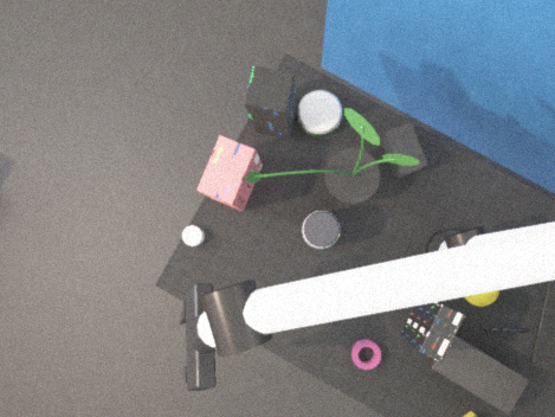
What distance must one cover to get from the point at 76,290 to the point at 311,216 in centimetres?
106.5

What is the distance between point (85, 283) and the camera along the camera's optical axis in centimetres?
171.7

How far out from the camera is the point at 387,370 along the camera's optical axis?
1.034m

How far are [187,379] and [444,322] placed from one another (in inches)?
16.32

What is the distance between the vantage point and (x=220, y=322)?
0.618 m

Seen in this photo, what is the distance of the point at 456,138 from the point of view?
167.6 cm

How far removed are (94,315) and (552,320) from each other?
4.286 feet

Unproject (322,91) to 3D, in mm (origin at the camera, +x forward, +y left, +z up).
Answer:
(1045, -86, 222)

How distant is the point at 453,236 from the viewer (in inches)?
34.81

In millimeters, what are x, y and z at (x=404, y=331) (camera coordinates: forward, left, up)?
(1023, -241, -234)

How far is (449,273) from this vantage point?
1.810ft

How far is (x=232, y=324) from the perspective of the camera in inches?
24.19

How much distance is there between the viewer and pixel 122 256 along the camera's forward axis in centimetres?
171.8

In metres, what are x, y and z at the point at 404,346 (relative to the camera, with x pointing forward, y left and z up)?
(1.036, -0.245, -0.267)

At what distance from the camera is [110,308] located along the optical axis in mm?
1708
